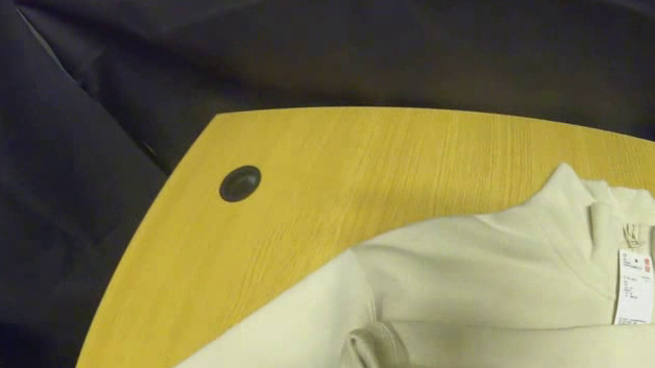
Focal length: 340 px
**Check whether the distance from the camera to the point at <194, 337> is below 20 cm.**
no

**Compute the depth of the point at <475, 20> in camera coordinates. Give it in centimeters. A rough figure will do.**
~27 cm

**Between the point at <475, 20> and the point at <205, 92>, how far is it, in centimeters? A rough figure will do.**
~41 cm

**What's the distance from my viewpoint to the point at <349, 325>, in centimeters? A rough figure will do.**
~23 cm

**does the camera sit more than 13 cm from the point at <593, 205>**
yes

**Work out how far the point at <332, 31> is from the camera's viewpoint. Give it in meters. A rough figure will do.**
~0.35 m

